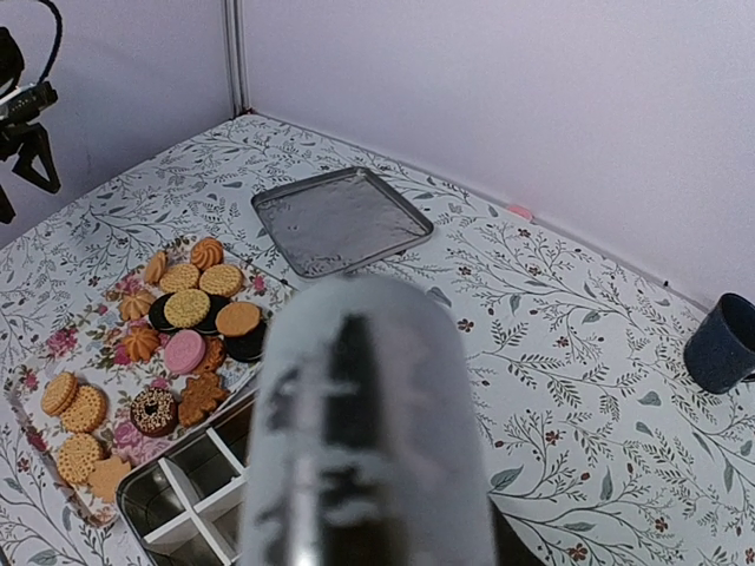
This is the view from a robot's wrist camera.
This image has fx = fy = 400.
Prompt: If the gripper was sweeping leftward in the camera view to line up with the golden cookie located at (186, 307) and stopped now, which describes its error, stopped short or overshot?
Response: Stopped short.

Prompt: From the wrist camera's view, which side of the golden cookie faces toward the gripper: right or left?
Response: Right.

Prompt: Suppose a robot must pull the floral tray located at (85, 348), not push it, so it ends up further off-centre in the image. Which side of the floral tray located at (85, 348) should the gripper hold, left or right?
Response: Left.

